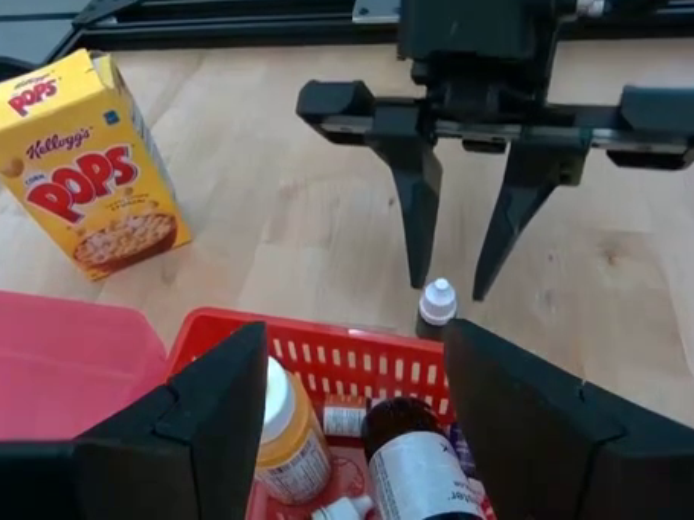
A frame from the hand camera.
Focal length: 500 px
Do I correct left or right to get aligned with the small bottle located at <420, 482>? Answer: Right
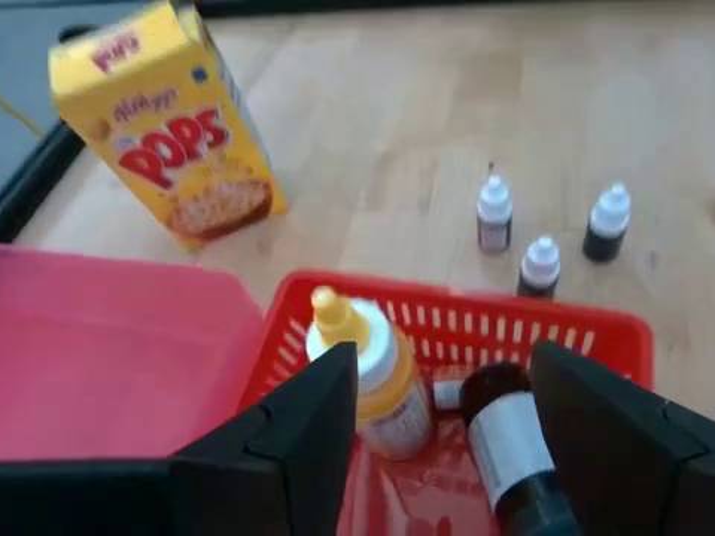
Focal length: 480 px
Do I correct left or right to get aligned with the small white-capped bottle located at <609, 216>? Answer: Right
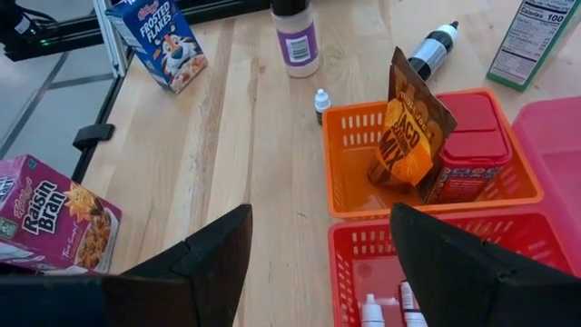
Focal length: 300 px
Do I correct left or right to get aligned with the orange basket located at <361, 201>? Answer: Right
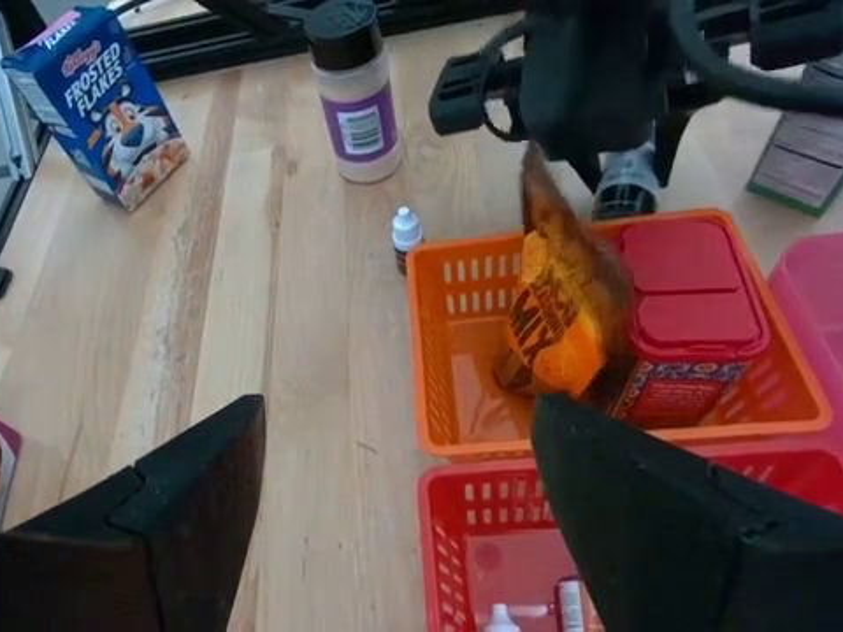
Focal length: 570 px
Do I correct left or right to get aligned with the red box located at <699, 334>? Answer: Right
